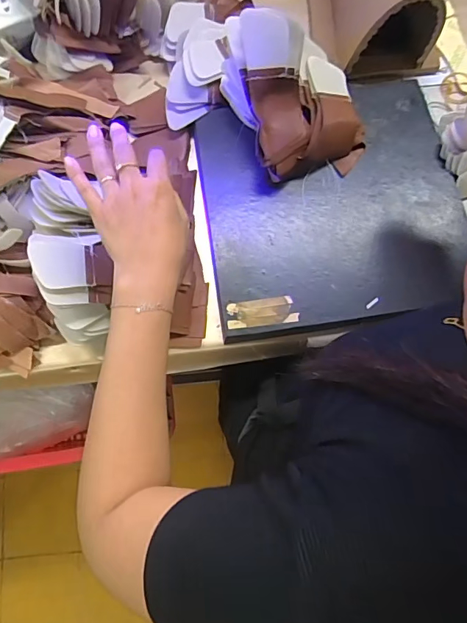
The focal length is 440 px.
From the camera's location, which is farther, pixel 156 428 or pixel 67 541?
pixel 67 541

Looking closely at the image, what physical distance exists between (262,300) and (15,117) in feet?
1.21

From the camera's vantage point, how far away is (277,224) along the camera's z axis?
0.54m

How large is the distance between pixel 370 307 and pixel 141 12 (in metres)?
0.48

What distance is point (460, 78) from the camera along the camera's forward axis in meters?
0.60

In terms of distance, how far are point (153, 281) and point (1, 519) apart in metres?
1.11

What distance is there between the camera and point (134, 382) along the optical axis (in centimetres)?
35.0

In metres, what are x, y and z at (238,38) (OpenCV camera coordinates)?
(0.005, -0.301, 0.480)

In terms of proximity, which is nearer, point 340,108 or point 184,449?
point 340,108

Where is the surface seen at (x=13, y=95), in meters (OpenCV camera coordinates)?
(-0.266, -0.261, 0.520)

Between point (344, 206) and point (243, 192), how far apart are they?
0.416 feet

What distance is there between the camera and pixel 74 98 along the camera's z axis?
1.830ft

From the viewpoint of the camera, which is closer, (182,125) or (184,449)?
(182,125)

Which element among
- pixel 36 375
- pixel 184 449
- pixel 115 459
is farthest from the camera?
pixel 184 449

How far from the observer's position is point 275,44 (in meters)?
0.46

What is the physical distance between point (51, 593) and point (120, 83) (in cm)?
118.7

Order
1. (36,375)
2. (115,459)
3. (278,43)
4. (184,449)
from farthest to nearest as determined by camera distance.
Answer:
(184,449), (36,375), (278,43), (115,459)

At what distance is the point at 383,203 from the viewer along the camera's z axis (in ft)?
1.79

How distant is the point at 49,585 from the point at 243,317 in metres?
1.03

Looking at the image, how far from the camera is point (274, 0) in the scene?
24.94 inches

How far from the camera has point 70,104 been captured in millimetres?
549

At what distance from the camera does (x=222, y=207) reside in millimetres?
546

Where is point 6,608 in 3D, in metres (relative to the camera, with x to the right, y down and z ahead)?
(-0.565, 0.739, 1.092)
